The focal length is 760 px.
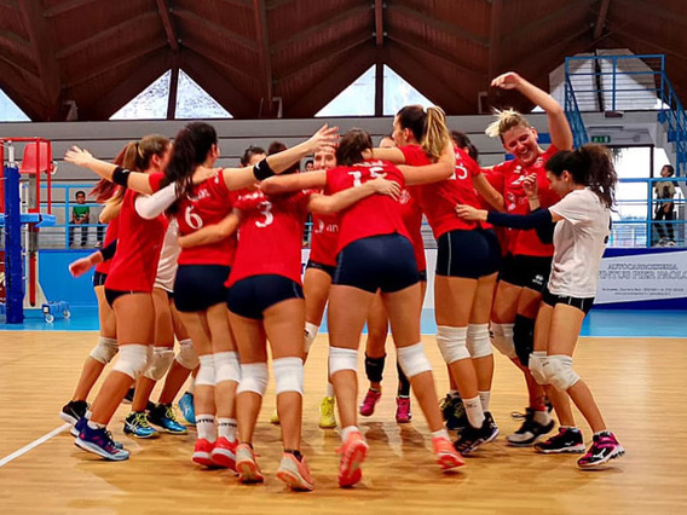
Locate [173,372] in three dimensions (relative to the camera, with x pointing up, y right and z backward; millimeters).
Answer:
(-726, -1069, -4814)

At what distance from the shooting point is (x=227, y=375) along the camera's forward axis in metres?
3.90

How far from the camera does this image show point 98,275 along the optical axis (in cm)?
506

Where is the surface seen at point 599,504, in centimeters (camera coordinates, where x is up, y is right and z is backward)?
(-112, 116, -346)

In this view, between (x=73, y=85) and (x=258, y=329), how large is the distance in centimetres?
1827

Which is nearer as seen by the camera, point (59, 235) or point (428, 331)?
point (428, 331)

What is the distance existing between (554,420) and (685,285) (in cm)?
807

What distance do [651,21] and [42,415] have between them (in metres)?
17.9

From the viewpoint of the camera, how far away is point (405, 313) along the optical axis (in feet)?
12.7

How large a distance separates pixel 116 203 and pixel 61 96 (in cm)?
1690

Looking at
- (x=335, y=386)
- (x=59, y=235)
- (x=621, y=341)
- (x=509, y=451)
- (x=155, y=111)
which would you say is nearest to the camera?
(x=335, y=386)

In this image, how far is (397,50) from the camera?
65.9 ft

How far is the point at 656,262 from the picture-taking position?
39.1ft

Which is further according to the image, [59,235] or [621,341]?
[59,235]

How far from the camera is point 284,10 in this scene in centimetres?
1818

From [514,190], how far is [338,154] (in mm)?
1400

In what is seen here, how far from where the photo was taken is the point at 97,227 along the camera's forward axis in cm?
1542

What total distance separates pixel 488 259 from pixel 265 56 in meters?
15.4

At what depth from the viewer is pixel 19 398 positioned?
231 inches

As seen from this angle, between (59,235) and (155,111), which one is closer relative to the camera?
(59,235)

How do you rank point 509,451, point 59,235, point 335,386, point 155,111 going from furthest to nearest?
point 155,111 > point 59,235 > point 509,451 > point 335,386

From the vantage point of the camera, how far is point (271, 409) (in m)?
5.60

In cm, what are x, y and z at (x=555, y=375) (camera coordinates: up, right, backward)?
(-64, 114, -412)
